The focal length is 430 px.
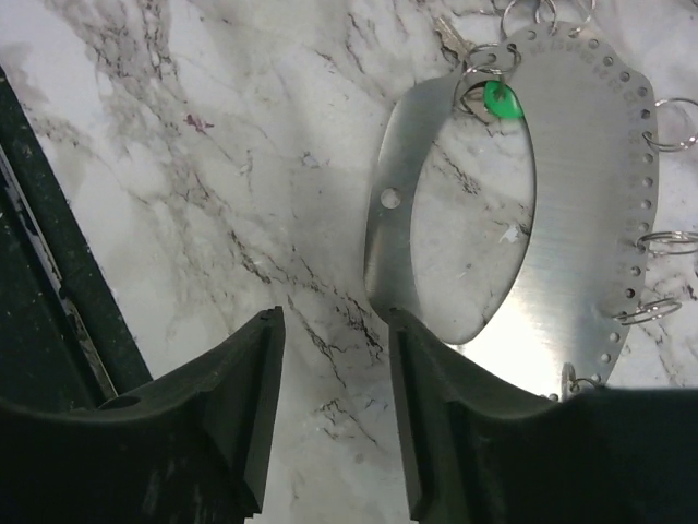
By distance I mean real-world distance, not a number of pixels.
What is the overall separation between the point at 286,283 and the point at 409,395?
0.316ft

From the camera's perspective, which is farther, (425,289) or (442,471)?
(425,289)

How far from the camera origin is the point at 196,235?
20.0 cm

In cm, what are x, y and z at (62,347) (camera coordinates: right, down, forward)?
(-14.1, 4.0, 20.6)

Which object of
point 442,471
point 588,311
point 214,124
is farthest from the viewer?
point 214,124

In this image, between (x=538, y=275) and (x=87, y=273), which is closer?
(x=538, y=275)

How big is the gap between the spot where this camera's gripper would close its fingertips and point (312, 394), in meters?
0.058

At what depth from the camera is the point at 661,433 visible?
1.20 inches

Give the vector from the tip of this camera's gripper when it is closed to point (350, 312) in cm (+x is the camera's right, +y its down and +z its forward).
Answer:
(0.5, 0.2, 4.2)

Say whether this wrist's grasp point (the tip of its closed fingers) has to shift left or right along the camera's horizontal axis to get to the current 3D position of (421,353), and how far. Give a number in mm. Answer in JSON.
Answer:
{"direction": "right", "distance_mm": 22}

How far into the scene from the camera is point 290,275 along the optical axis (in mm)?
195

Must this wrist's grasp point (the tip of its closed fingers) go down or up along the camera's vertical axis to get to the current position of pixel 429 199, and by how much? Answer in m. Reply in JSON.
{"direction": "up", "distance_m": 0.049}

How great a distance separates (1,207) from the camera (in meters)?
0.214

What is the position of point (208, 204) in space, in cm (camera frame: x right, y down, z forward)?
(-6.7, -2.8, 20.0)

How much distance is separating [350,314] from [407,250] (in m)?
0.038

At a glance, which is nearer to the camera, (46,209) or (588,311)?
(588,311)

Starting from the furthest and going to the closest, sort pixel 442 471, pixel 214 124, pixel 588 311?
pixel 214 124, pixel 588 311, pixel 442 471

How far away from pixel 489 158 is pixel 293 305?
108 millimetres

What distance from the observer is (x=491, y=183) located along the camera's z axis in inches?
7.36

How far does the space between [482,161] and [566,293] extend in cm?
6.7

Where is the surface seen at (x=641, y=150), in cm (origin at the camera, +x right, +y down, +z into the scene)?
(12.4, -4.9, 18.1)

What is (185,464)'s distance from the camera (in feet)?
0.223

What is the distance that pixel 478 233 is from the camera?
187mm

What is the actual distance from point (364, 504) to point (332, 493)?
0.049 feet

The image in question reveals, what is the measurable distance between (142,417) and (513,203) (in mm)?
167

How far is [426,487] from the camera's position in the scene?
0.294 feet

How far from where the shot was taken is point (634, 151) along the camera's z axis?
181 millimetres
